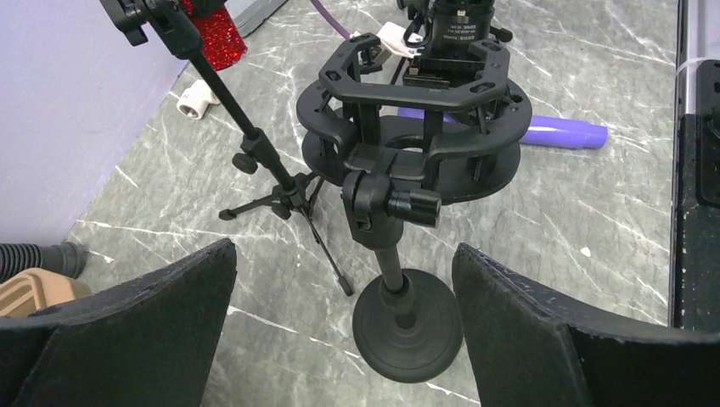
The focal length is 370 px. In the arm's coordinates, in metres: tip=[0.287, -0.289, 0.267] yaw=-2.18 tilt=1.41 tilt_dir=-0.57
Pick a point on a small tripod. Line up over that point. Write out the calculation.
Small tripod: at (183, 48)
Where the gripper would land: (402, 344)
Gap right in the picture ≈ -0.101 m
Gap up in the picture ≈ 0.132 m
Picture right, in the arm's axes = (cos(yaw), sin(yaw)) = (cos(-2.18), sin(-2.18)) = (-0.572, -0.820)
Picture up, in the arm's axes = (-sin(yaw), cos(yaw)) = (0.820, -0.572)
Move = gap right · picture right + gap up · picture up = -0.101 · (-0.572, -0.820) + 0.132 · (0.820, -0.572) = (0.166, 0.007) m
Goal = tip + move = (0.287, -0.289) + (0.166, 0.007) = (0.453, -0.282) m
Length of the move = √(0.166² + 0.007²) = 0.166 m
Lined up before the move (within 0.02 m)? 0.166 ≥ 0.02, so no
